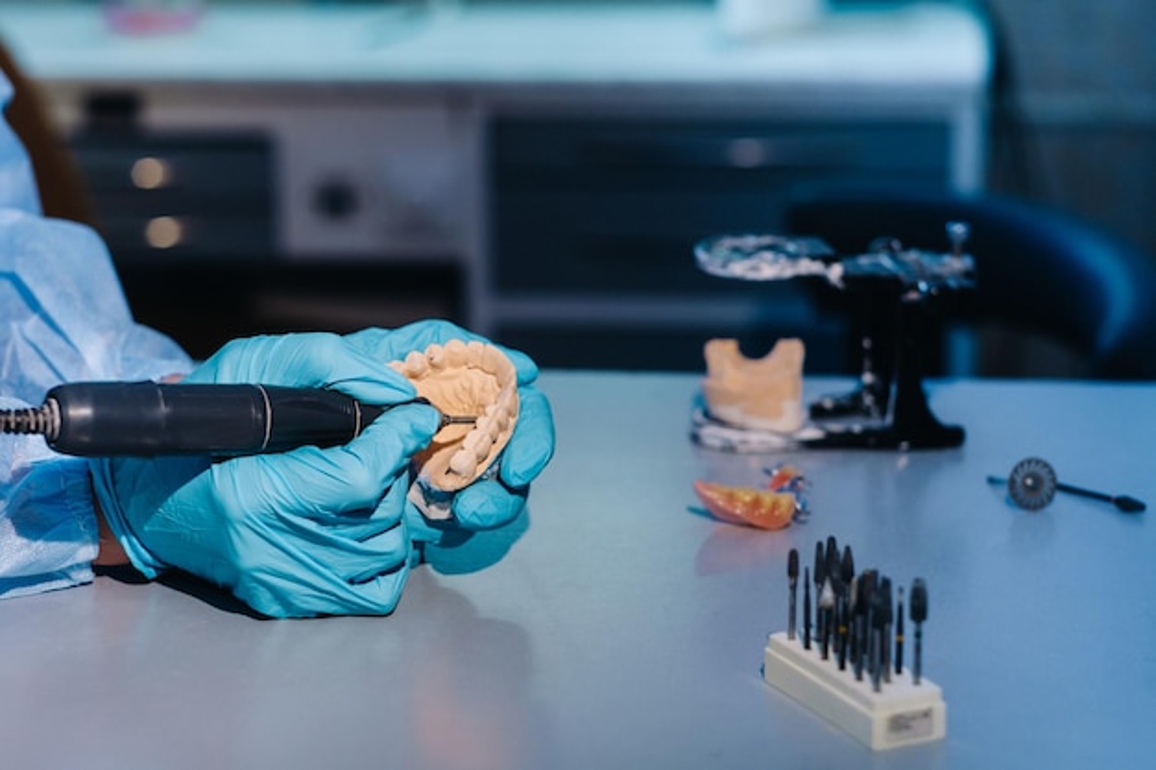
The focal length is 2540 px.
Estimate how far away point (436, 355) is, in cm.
101.1
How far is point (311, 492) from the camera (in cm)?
93.4
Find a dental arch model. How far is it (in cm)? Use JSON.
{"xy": [464, 396], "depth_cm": 101.0}
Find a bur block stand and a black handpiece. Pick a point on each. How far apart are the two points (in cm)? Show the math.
Bur block stand: pixel (855, 697), depth ≈ 85.7 cm
Black handpiece: pixel (196, 420), depth ≈ 92.0 cm
Offset across the image ≈ 25.0 cm
Depth offset = 92.0 - 85.7 = 6.3 cm
Total distance = √(offset across the image² + depth offset²) = √(25.0² + 6.3²) = 25.8 cm
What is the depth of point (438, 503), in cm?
98.9
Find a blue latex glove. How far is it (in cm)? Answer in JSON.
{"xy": [285, 497], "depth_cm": 93.4}
